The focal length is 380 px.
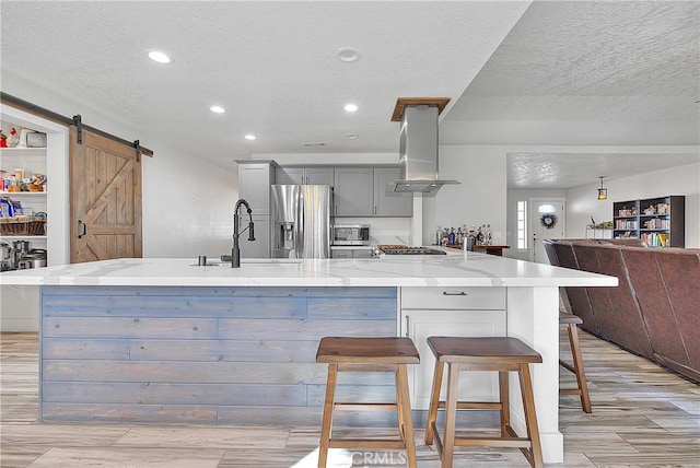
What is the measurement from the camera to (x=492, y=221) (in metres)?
5.73

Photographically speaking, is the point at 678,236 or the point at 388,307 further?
the point at 678,236

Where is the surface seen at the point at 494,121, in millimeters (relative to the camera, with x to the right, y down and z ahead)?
(2047, -1583, 5312)

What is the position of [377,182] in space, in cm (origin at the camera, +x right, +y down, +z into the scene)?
(41, -76, 553)

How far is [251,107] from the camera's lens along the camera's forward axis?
3611 millimetres

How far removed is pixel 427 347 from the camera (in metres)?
2.00

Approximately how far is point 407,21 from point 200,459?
98.6 inches

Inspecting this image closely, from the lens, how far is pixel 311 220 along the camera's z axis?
5.21 metres

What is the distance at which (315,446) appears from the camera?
1862 millimetres

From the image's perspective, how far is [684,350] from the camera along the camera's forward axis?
8.73ft

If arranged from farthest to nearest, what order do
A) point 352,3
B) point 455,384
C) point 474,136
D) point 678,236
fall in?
point 678,236 → point 474,136 → point 352,3 → point 455,384

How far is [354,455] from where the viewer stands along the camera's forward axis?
1.82 m

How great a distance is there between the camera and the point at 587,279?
1.62 m

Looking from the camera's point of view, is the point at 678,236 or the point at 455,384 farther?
the point at 678,236

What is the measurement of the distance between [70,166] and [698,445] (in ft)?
16.4

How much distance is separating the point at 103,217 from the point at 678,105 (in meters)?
6.85

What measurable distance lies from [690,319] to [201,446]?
122 inches

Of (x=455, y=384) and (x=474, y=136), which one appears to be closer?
(x=455, y=384)

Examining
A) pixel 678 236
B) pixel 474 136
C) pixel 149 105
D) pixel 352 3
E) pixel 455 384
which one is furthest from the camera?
pixel 678 236

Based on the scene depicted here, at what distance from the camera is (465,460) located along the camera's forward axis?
5.84ft

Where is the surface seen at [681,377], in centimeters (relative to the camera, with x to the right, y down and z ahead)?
(243, 105, 275)

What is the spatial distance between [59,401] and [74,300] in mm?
570

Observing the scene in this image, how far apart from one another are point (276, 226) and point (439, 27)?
363cm
